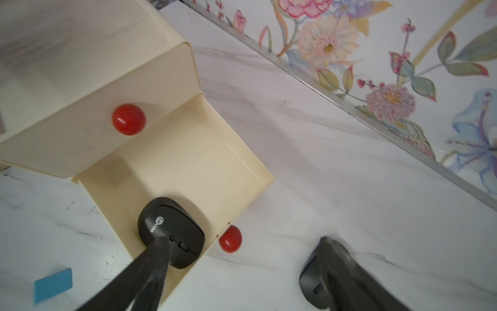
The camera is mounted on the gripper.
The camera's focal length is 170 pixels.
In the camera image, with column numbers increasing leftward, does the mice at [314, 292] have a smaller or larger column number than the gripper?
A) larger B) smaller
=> B
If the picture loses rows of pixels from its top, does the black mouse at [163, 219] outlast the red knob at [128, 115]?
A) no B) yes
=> B
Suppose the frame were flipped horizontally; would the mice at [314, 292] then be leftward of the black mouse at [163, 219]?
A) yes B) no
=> A
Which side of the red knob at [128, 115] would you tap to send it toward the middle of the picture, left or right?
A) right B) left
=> B
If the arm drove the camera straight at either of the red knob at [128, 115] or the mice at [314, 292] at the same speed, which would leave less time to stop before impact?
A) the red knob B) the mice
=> A
